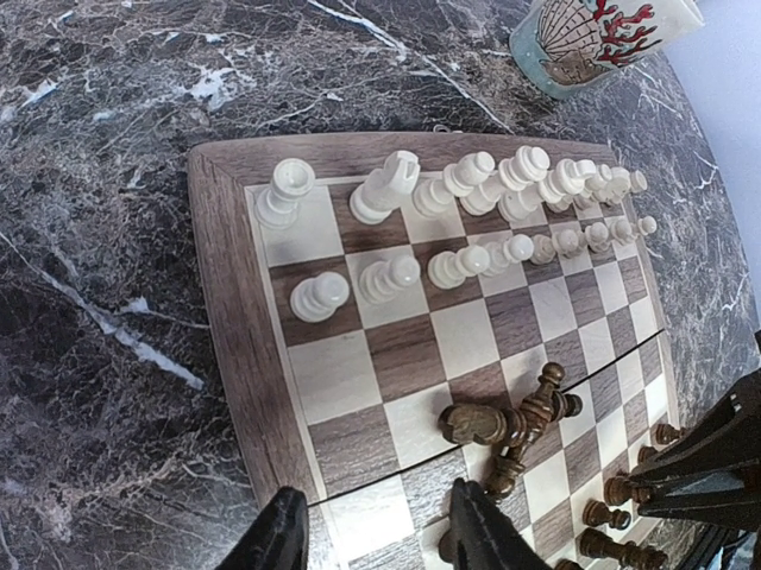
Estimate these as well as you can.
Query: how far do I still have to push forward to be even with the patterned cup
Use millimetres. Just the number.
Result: 218
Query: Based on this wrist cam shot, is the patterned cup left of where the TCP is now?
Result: Nope.
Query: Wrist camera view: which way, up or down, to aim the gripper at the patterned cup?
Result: up
